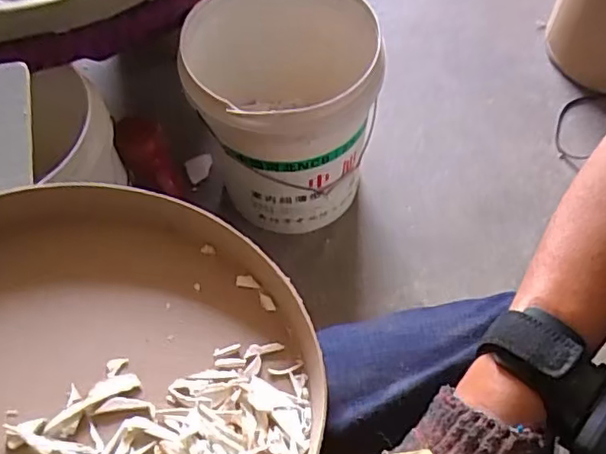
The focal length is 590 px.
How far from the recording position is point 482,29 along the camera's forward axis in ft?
4.090

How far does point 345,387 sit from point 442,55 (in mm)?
955

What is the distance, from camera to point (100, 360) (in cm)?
41.4

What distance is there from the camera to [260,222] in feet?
3.423

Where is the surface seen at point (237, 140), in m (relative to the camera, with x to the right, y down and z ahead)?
(-0.091, -0.121, 0.843)

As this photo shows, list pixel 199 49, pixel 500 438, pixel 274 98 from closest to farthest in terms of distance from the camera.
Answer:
pixel 500 438 < pixel 199 49 < pixel 274 98

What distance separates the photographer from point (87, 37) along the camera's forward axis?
0.841 metres

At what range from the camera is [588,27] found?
1.032 meters

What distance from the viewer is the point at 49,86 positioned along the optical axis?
81.3 centimetres

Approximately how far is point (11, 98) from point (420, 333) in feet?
1.363

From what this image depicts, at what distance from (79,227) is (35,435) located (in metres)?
0.162

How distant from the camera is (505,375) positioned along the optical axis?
276 mm

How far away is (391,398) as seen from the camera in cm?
40.0

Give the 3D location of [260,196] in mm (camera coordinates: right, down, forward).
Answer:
(-68, -49, 976)

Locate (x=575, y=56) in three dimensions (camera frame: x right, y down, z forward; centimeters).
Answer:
(50.1, -31.2, 108.2)

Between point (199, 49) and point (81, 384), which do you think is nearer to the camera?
point (81, 384)

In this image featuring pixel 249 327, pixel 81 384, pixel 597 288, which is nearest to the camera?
pixel 597 288

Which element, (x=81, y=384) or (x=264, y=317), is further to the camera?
(x=264, y=317)

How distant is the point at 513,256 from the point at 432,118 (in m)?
0.323

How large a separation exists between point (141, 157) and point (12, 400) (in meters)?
0.607

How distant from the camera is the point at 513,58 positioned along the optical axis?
1.196 metres

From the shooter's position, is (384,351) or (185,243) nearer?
(384,351)

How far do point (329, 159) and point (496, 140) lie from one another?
16.03 inches
